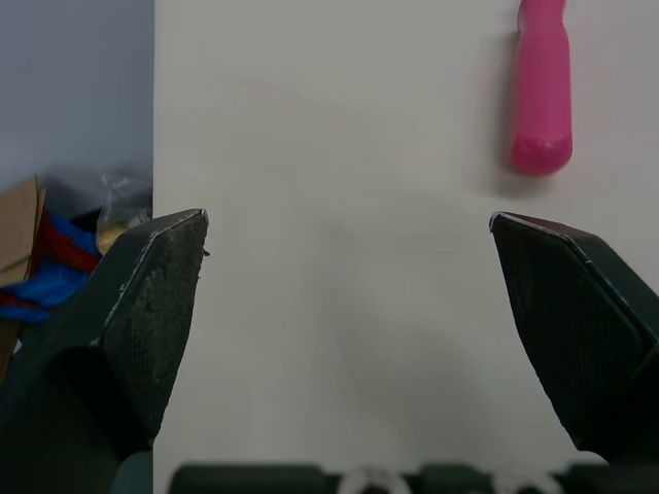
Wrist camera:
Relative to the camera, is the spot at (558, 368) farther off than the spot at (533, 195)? no
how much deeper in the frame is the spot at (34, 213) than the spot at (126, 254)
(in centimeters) 78.7 cm
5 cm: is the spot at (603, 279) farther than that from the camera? yes
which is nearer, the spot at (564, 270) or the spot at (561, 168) the spot at (564, 270)
